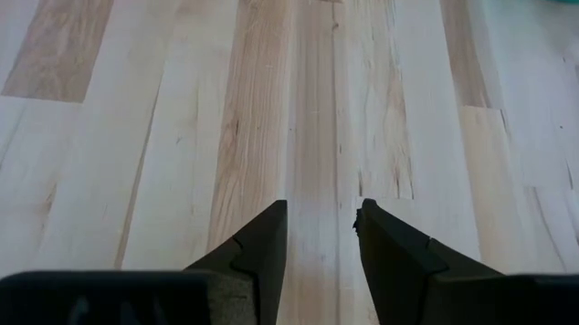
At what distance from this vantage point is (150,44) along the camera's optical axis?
0.208 m

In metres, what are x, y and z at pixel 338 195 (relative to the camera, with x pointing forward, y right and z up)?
(0.190, 0.031, -0.021)

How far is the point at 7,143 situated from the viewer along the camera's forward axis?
173 mm

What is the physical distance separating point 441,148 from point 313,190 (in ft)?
0.333

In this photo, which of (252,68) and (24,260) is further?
(252,68)

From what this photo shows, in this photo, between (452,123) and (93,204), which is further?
(452,123)

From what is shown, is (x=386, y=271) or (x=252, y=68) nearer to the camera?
(x=386, y=271)

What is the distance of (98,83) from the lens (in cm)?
19.3

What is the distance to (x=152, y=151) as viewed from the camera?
18.3 cm

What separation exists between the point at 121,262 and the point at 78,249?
2.3 cm

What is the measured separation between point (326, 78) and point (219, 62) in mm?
78

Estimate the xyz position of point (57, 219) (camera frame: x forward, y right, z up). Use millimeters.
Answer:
(164, -128, -32)

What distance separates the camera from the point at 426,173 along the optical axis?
8.01 inches

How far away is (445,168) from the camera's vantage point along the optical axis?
0.207 metres

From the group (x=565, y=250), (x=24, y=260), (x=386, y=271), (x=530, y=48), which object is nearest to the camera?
(x=386, y=271)

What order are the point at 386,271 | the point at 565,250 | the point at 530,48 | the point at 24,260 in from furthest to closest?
the point at 530,48
the point at 565,250
the point at 24,260
the point at 386,271

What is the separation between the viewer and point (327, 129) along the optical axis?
0.204m

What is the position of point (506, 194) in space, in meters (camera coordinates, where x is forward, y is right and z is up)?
(0.207, 0.155, -0.023)

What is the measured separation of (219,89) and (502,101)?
0.728ft

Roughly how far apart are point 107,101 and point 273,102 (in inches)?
4.20

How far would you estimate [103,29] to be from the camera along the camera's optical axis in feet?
0.677

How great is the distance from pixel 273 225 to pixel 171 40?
0.184m

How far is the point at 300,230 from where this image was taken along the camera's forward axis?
0.179 m
